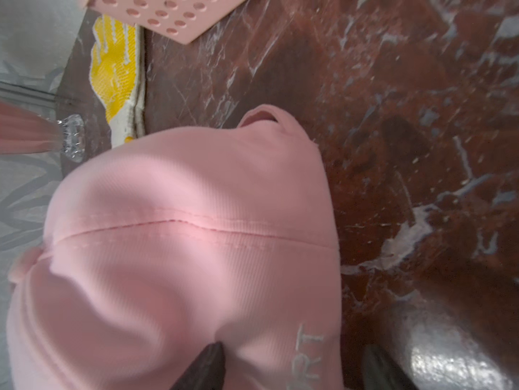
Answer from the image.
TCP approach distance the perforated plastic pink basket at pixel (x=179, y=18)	18.6 centimeters.
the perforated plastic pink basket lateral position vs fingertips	9.6 centimeters left.
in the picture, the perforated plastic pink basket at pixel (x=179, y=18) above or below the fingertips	Above.
